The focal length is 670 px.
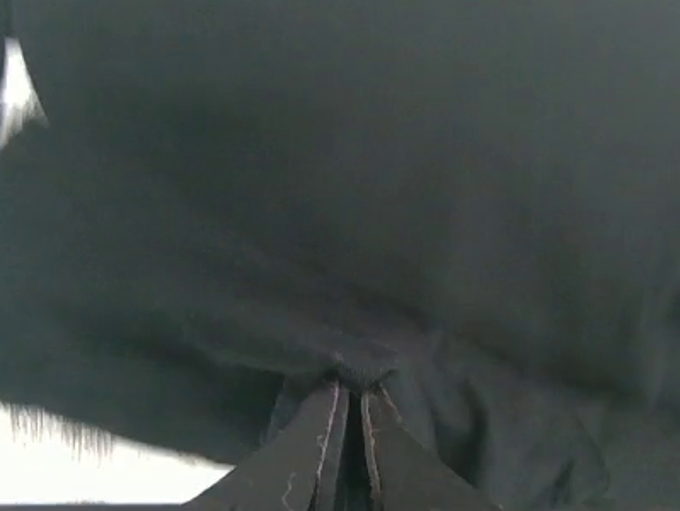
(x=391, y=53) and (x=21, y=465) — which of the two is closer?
(x=391, y=53)

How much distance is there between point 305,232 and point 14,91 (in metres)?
0.104

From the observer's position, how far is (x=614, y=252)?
0.220 metres

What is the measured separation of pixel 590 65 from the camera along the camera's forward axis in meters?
0.209

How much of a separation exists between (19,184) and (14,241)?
0.058 ft

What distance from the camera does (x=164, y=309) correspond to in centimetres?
21.9

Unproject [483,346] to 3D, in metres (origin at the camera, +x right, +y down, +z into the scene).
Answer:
(0.051, 0.032, 0.233)

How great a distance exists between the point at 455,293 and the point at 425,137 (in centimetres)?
5.4

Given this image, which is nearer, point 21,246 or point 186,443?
point 21,246

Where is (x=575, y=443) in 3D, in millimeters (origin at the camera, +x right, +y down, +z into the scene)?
(85, 68, 234)

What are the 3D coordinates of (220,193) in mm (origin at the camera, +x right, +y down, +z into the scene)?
(-40, -21, 229)

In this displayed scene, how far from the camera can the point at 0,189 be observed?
8.41 inches

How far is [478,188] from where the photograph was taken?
218mm

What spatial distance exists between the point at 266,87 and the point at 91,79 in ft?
0.185

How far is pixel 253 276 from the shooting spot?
227 mm

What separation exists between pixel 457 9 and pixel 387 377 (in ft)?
0.389

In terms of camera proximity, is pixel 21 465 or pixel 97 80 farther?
pixel 21 465

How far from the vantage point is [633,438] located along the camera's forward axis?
9.28 inches

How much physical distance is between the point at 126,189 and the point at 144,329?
0.046 metres

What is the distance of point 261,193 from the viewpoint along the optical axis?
8.99 inches

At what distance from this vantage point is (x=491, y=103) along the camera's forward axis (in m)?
0.212
